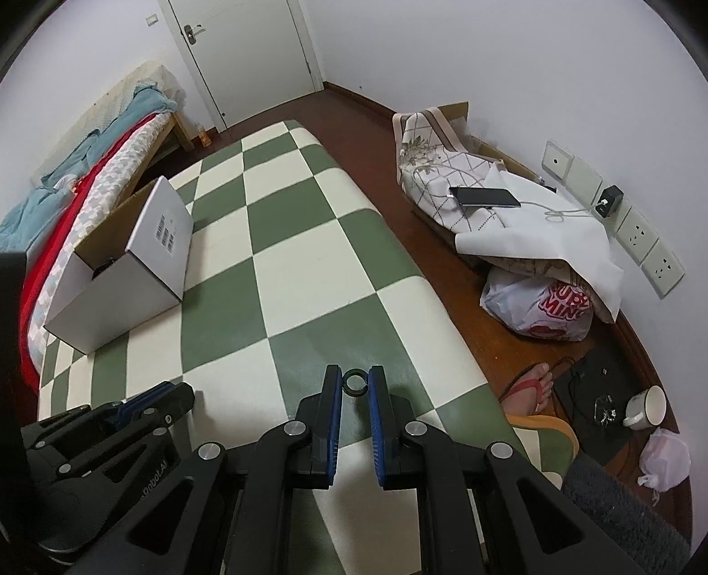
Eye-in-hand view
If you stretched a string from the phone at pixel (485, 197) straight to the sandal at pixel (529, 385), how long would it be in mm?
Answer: ~401 millimetres
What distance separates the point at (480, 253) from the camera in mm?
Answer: ~474 millimetres
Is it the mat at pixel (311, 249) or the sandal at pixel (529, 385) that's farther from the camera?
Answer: the sandal
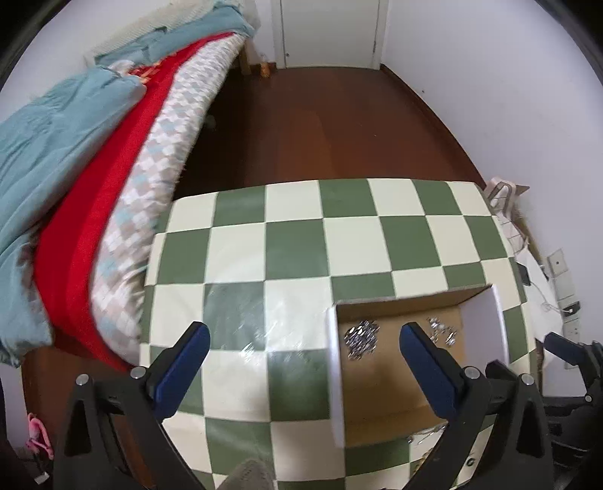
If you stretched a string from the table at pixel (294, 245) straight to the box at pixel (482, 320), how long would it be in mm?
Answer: ~237 millimetres
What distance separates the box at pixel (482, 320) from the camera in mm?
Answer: ~185 millimetres
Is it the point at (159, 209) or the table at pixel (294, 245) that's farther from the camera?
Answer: the point at (159, 209)
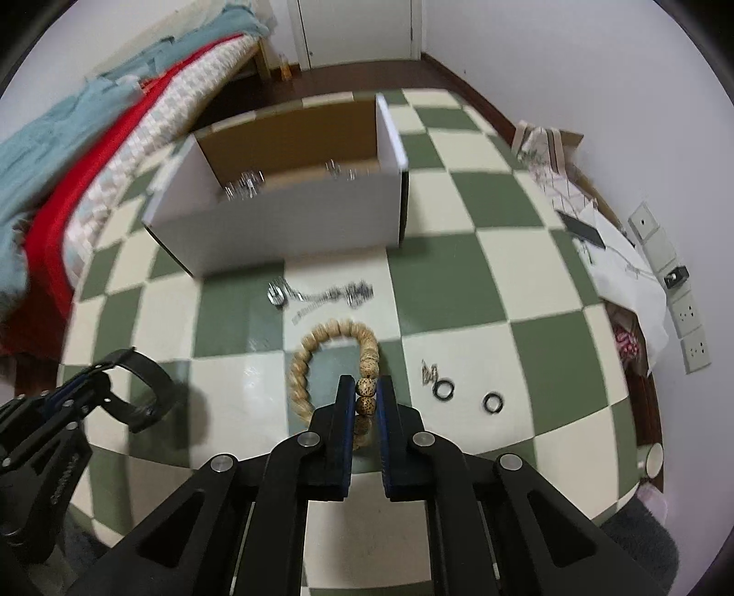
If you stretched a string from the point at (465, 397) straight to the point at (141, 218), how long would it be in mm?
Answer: ~383 millimetres
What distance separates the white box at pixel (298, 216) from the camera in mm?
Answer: ~163 millimetres
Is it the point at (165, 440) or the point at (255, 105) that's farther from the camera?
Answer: the point at (255, 105)
